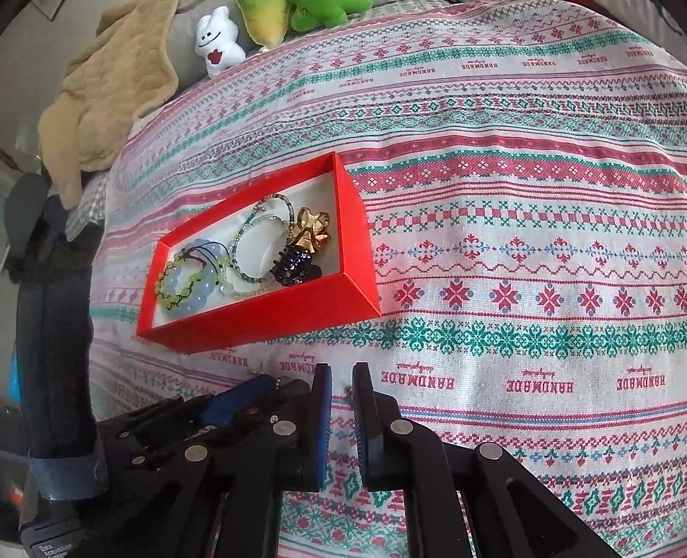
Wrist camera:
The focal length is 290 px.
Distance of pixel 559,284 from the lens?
13.1 centimetres.
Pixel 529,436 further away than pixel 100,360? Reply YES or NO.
NO.
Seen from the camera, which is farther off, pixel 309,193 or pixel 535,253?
Pixel 309,193.
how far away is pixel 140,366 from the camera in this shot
23.5 centimetres.
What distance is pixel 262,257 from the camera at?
18.3 centimetres.
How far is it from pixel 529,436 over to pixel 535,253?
10.3 centimetres.
